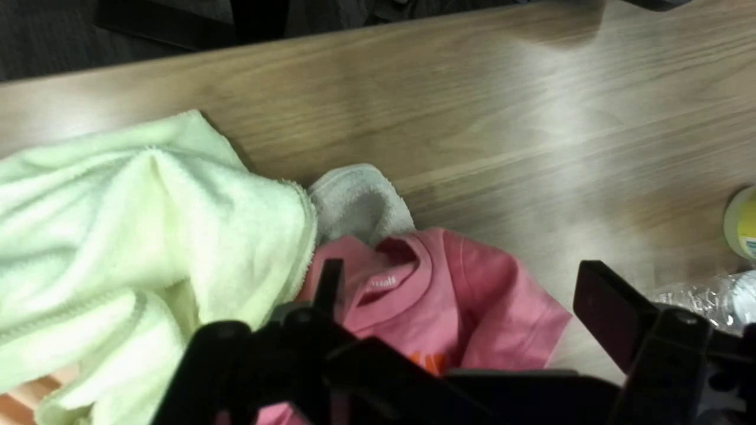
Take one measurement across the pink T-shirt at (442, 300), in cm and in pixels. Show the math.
Real span ≈ 13.6 cm
Edge pixels: (327, 244), (551, 353)
Span in pixels = √((551 - 327)² + (353 - 244)²) = 249 px
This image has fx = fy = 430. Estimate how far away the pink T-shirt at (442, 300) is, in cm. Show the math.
Distance = focal length · real span / span in pixels = 430 · 13.6 / 249 = 23.5 cm
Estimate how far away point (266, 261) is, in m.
0.234
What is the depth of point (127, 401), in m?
0.215
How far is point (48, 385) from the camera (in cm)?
24.2
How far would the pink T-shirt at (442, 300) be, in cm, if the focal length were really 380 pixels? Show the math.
Distance = focal length · real span / span in pixels = 380 · 13.6 / 249 = 20.8 cm
